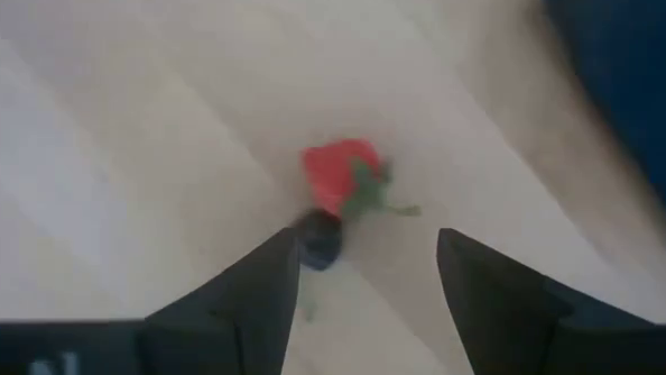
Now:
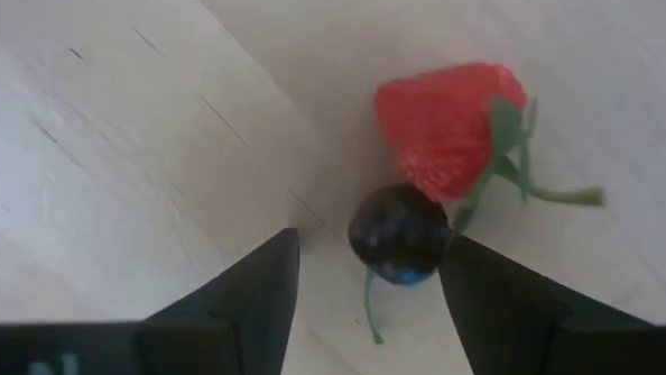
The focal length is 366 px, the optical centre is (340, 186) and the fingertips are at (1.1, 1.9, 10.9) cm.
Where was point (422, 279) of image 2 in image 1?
[329, 265]
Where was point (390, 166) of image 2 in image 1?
[314, 198]
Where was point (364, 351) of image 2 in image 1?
[300, 328]
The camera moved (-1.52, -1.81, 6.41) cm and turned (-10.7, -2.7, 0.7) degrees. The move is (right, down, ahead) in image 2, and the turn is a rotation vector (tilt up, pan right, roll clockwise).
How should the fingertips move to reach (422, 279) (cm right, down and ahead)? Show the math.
Same point in image 1: (329, 265)
Lens distortion: small
Corrected for the turn = (329, 265) rotated by (10.7, 2.7, -0.7) degrees = (347, 195)
Shift in y = 195 - 279 = -84 px
Pixels from centre = 195 - 186 = 9 px
Depth = (focal length · move down - pixels from centre · move ahead) / shift = (366 · (-1.81) - 9 · 6.41) / (-84) = (-662.46 - 57.69) / (-84) = -720.15 / (-84) = 8.6 cm
Right of the camera = (x - centre x) · depth / focal length = (422 - 340) · 8.6 / 366 = 1.9 cm
Down from the camera = (y - centre y) · depth / focal length = (279 - 186) · 8.6 / 366 = 2.2 cm
From the fingertips = (right, down, depth) - fingertips = (1.9, 2.2, 8.6) - (1.1, 1.9, 10.9) = (0.8, 0.3, -2.3) cm
Between the fingers? yes
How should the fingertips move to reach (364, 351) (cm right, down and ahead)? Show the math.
Same point in image 1: (300, 328)
Lens distortion: small
Corrected for the turn = (300, 328) rotated by (10.7, 2.7, -0.7) degrees = (320, 254)
Shift in y = 254 - 351 = -97 px
Pixels from centre = 254 - 186 = 68 px
Depth = (focal length · move down - pixels from centre · move ahead) / shift = (366 · (-1.81) - 68 · 6.41) / (-97) = (-662.46 - 435.88) / (-97) = -1098.34 / (-97) = 11.3 cm
Right of the camera = (x - centre x) · depth / focal length = (364 - 340) · 11.3 / 366 = 0.7 cm
Down from the camera = (y - centre y) · depth / focal length = (351 - 186) · 11.3 / 366 = 5.1 cm
From the fingertips = (right, down, depth) - fingertips = (0.7, 5.1, 11.3) - (1.1, 1.9, 10.9) = (-0.4, 3.2, 0.4) cm
Between the fingers? no
